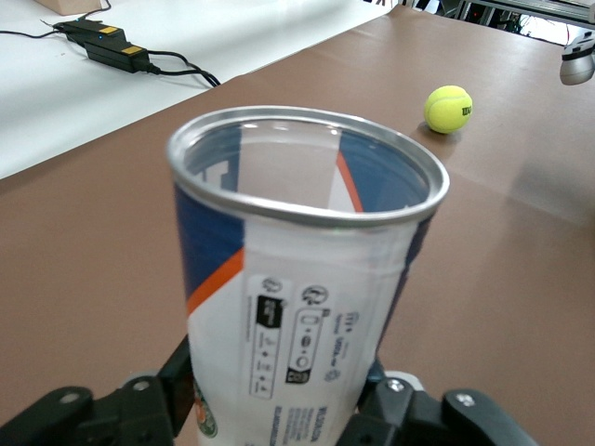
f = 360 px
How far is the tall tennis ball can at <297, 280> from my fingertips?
Around 9.5 centimetres.

